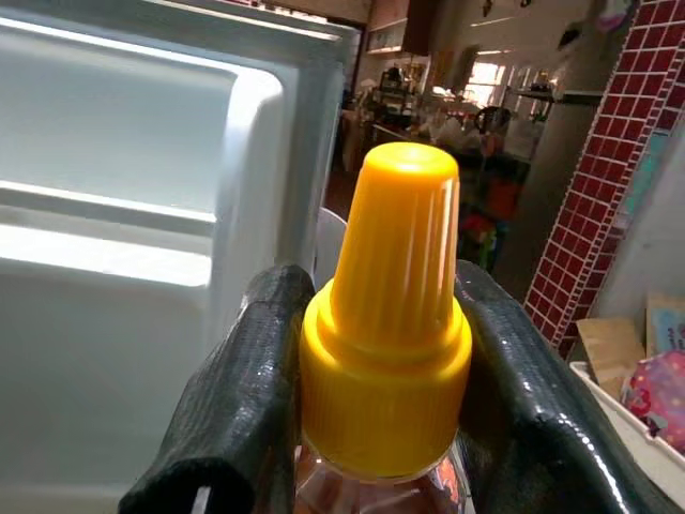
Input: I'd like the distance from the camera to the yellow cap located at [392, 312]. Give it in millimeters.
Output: ~63 millimeters.
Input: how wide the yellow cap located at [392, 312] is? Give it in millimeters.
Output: ~26 millimeters.
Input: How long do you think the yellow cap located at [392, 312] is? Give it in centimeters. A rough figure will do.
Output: ~5 centimeters.
